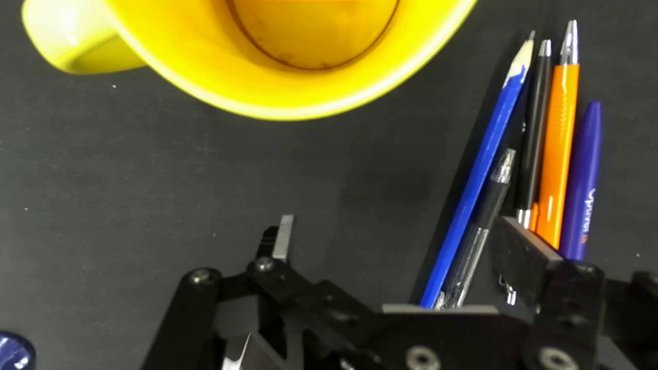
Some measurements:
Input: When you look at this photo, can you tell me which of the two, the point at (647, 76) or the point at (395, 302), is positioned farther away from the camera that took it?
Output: the point at (395, 302)
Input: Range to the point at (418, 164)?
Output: 177 mm
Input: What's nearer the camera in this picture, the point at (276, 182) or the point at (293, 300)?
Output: the point at (293, 300)
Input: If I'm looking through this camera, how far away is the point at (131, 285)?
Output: 214 mm
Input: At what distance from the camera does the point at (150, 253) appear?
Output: 204 mm
